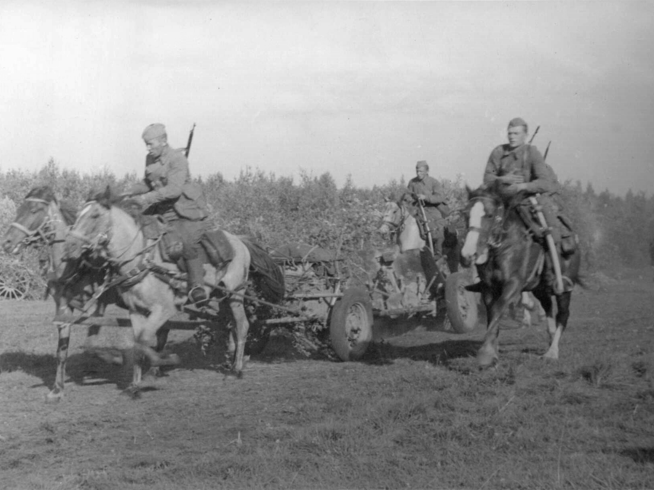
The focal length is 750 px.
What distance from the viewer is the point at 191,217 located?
886 centimetres

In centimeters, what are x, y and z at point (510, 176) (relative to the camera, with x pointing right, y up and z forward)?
(207, 78, 850)

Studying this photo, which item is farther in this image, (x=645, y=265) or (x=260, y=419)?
(x=645, y=265)

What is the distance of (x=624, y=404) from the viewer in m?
6.50

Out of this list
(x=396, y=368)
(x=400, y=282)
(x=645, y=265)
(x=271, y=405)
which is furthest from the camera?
(x=645, y=265)

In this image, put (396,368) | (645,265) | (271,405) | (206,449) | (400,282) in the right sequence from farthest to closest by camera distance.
(645,265) → (400,282) → (396,368) → (271,405) → (206,449)

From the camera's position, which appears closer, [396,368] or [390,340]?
[396,368]

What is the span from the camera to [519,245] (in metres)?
8.50

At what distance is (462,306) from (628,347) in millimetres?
3585

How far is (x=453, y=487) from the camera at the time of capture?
4.86 m

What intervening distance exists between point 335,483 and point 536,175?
5.00 metres

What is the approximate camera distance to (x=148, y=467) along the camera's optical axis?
5431 mm

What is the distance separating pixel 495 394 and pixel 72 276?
469 centimetres

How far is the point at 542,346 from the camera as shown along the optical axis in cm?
1004

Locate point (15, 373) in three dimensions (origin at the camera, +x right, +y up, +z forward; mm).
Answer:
(-3938, -1631, 9435)

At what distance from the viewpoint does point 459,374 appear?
8037mm

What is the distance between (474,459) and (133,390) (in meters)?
4.07

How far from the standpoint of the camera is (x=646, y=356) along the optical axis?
8428mm

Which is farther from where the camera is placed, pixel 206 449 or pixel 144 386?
pixel 144 386

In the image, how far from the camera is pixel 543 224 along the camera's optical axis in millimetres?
8819

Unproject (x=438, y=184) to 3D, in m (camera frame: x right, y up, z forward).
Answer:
(1.95, 1.07, 13.16)

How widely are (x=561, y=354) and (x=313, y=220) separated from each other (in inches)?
386

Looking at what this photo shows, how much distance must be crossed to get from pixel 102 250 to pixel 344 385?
2.97 metres
